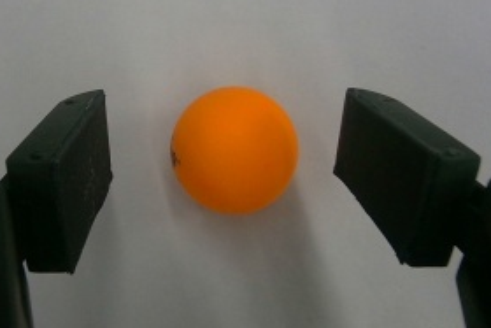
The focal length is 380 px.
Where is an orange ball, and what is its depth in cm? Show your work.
Pixel: (235, 144)
Opposite edges: (170, 150), (297, 150)
Size in pixels = 297 - 170 = 127 px
Actual size ~ 3.8 cm
Depth = focal length * actual size / size in pixels = 380 * 3.8 / 127 = 11.4 cm
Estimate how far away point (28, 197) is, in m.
0.071
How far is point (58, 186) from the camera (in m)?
0.071
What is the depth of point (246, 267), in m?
0.136
